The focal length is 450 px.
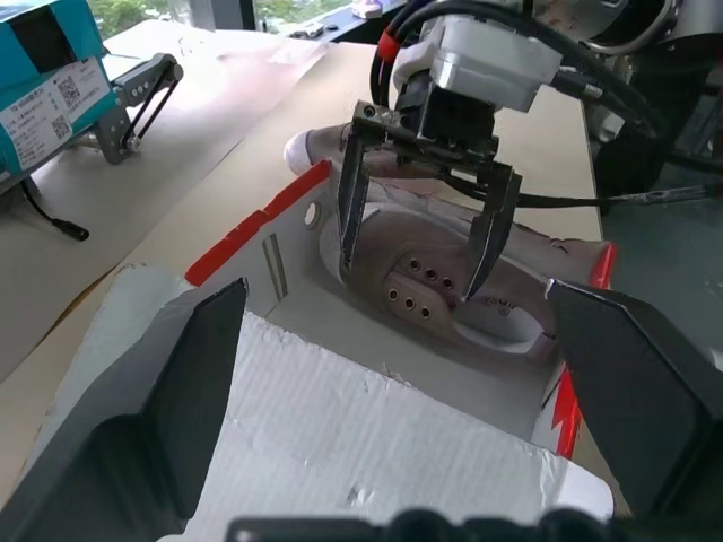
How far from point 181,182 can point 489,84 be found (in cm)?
32.8

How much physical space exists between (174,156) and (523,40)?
1.244 ft

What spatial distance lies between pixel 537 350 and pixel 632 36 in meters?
0.206

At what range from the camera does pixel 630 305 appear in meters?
0.080

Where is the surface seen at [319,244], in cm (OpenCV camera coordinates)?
(-3.1, -2.2, 33.5)

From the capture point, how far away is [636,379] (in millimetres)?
73

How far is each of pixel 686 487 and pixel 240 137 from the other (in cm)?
48.8

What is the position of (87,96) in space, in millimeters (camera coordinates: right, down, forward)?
(-224, -146, 361)

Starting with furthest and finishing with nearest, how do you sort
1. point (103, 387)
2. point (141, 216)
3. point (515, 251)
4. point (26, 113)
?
point (141, 216)
point (26, 113)
point (515, 251)
point (103, 387)

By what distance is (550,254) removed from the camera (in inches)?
10.29

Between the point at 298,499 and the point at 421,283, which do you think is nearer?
the point at 298,499

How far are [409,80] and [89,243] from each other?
0.285 m

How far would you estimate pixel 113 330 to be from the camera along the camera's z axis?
0.212 meters

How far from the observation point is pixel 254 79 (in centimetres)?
59.0

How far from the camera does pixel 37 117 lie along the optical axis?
32.0 centimetres

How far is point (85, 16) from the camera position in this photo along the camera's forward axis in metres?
0.344

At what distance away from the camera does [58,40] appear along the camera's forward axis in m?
0.325

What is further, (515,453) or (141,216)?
(141,216)

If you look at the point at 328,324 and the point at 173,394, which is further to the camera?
the point at 328,324

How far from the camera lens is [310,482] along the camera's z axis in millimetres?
175

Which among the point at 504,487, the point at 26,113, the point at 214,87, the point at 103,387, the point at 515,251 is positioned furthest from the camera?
the point at 214,87

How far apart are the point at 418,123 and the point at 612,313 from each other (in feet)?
0.578

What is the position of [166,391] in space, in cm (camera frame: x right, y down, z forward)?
(-2.9, 1.8, 6.6)
